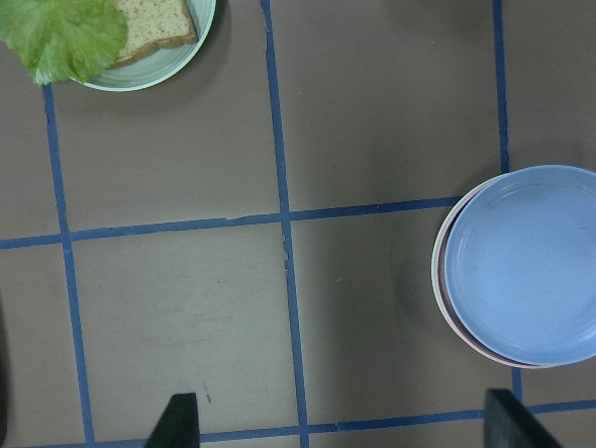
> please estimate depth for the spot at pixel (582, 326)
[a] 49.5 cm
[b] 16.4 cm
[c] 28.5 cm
a
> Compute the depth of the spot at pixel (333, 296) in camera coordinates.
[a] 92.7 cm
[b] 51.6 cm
b
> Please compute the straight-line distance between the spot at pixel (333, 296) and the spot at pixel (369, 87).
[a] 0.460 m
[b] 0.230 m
b
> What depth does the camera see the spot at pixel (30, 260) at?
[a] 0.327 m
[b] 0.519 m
b
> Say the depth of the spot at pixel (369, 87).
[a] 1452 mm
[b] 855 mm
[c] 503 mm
c
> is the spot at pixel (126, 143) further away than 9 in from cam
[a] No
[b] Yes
b
